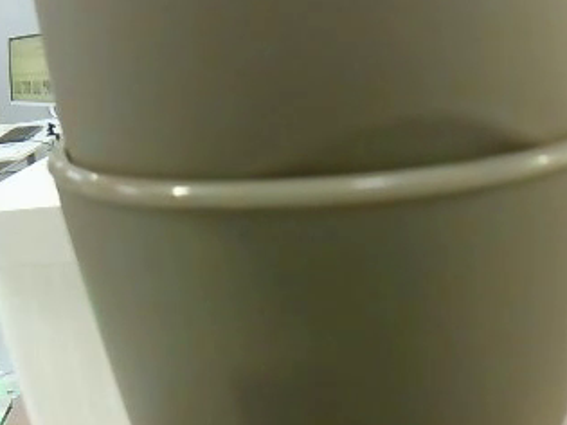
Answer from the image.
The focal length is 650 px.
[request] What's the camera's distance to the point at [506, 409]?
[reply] roughly 7.2 cm
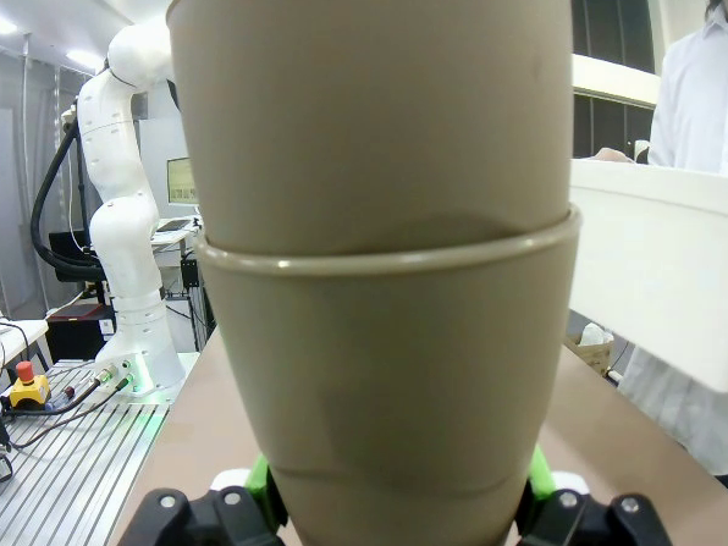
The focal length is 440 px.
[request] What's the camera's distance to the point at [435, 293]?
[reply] roughly 5.6 cm
